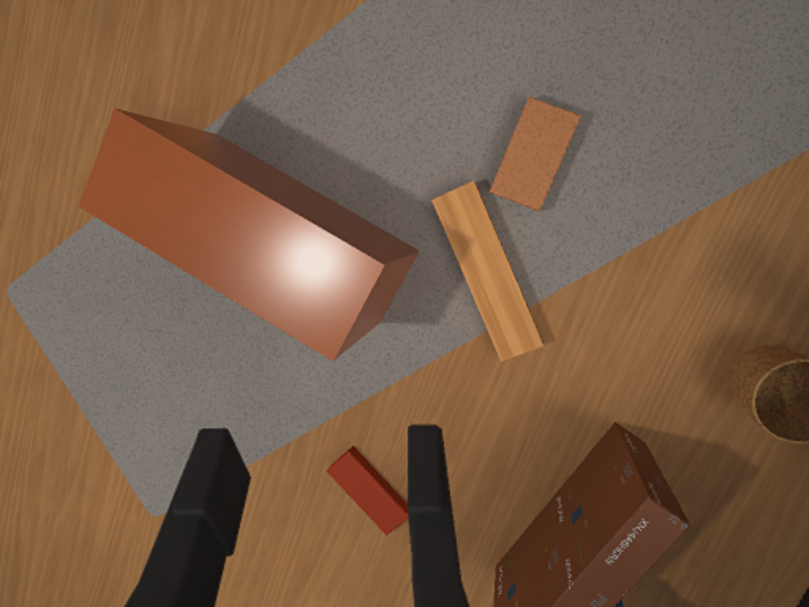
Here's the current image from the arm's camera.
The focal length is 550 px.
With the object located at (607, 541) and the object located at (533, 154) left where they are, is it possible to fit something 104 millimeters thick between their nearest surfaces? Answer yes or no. yes
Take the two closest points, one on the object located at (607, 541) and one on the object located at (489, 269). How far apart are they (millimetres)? 76 millimeters
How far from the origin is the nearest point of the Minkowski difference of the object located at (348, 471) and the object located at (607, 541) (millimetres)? 75 millimeters
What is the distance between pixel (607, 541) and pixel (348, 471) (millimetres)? 196 millimeters
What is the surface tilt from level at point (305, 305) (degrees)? 0 degrees
